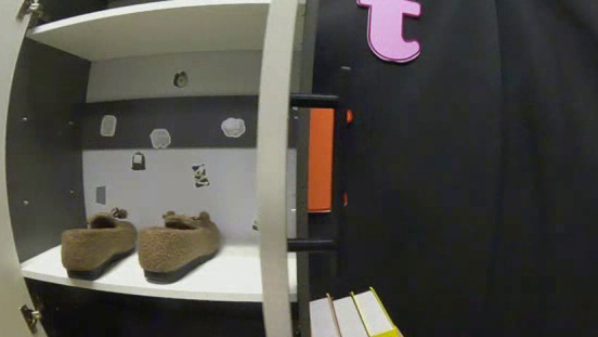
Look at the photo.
From the viewpoint of this photo, the spot at pixel column 479, row 119 is 921 millimetres away.
For the spot at pixel column 219, row 27 versus the spot at pixel column 153, row 120, the deeper object is the spot at pixel column 153, row 120.
Between the spot at pixel column 281, row 268 and the spot at pixel column 597, row 98, the nearer to the camera turns out to be the spot at pixel column 281, row 268.
The spot at pixel column 375, row 30 lies at roughly 929 millimetres from the camera.
Relative to the camera, the spot at pixel column 143, row 311 sits at a depth of 646 millimetres.
